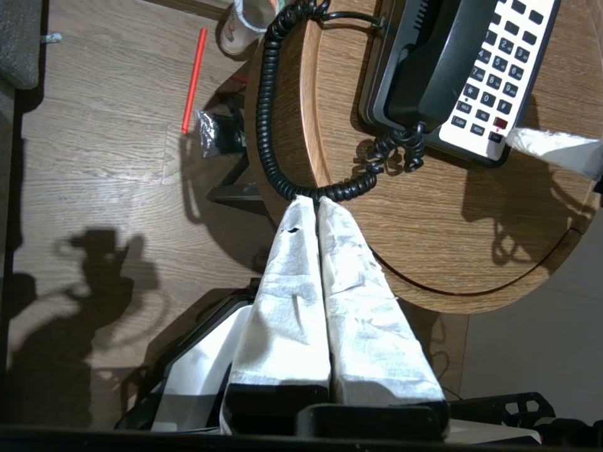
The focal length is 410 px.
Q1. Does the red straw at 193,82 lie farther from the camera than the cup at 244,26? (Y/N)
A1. Y.

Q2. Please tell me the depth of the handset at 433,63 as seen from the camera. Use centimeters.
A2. I'd say 29.7 cm.

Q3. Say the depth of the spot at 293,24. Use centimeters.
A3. The depth is 32.1 cm.

